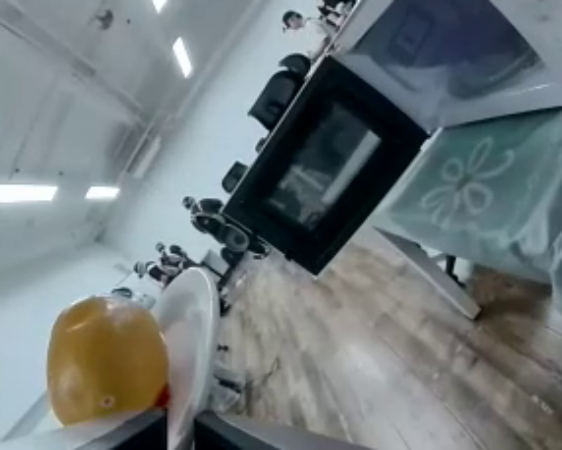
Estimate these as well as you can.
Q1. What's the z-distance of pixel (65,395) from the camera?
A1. 8.7 cm

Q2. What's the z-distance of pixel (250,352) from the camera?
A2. 258.9 cm

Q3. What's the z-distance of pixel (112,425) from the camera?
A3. 6.8 cm

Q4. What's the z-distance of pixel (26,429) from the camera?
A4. 144.2 cm

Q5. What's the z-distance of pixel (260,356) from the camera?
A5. 237.7 cm

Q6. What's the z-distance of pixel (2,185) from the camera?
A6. 196.2 cm

